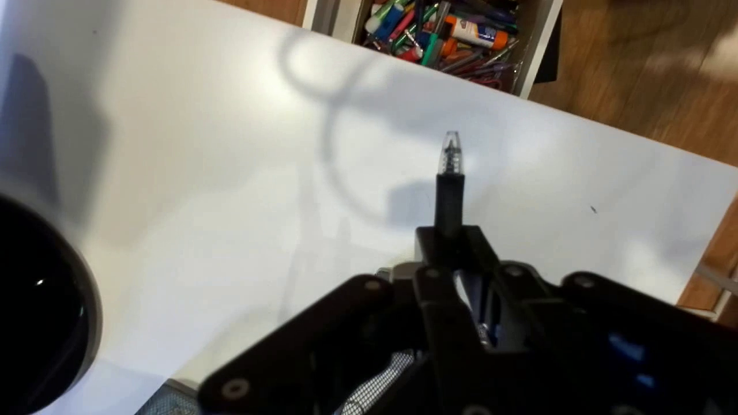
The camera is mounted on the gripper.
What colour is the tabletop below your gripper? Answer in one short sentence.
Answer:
The tabletop is white.
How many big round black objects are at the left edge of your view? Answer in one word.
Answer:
One
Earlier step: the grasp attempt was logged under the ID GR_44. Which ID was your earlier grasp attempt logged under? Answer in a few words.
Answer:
Grasp ID GR_44
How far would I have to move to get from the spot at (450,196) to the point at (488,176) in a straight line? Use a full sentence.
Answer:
The direct distance between the spot at (450,196) and the point at (488,176) works out to 7.2 inches.
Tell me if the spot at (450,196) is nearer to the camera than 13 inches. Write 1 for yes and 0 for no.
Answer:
1
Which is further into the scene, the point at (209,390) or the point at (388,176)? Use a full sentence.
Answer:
Between the point at (209,390) and the point at (388,176), the object deeper in the scene is the point at (388,176).
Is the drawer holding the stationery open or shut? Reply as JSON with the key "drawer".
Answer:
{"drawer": "open"}
